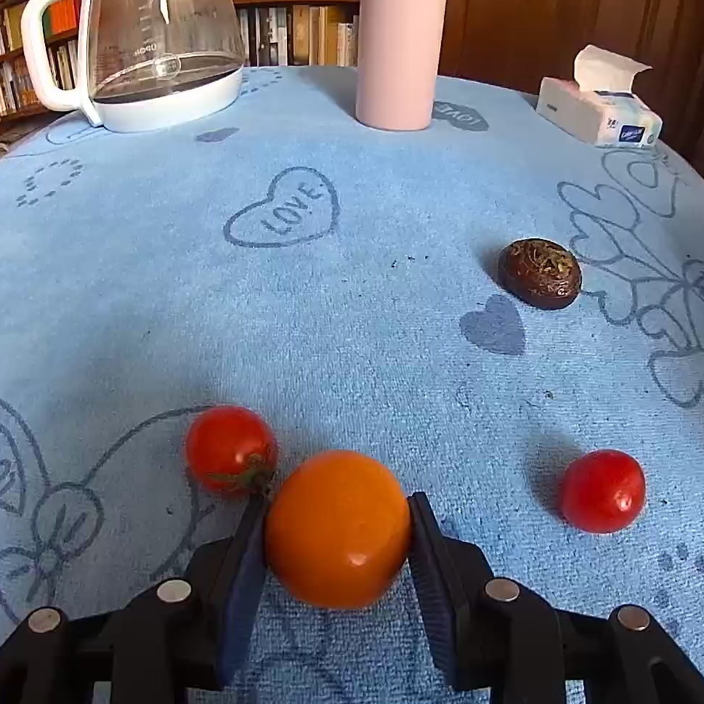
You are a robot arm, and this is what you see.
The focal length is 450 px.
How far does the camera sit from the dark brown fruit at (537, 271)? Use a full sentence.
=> The camera sees the dark brown fruit at (537, 271) at a depth of 18 cm.
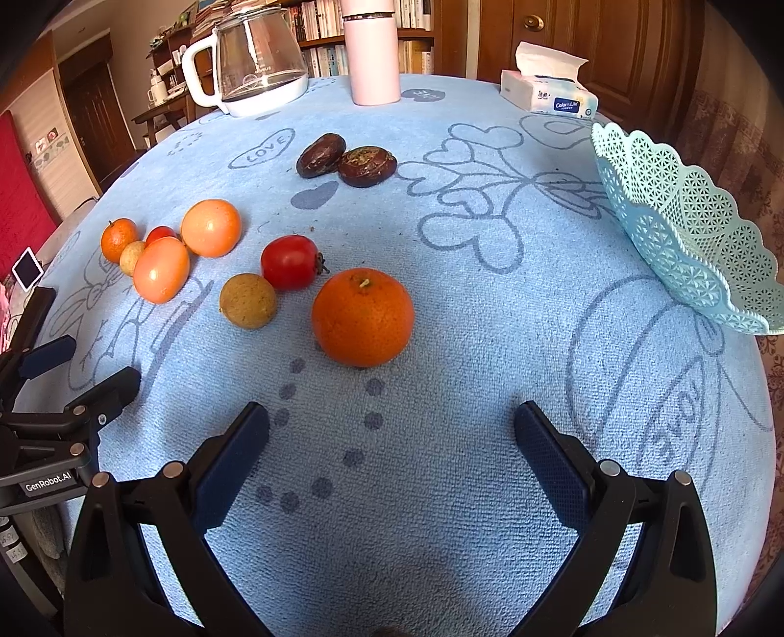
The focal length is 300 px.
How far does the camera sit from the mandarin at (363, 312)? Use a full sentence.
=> The camera sees the mandarin at (363, 312) at a depth of 10 cm.
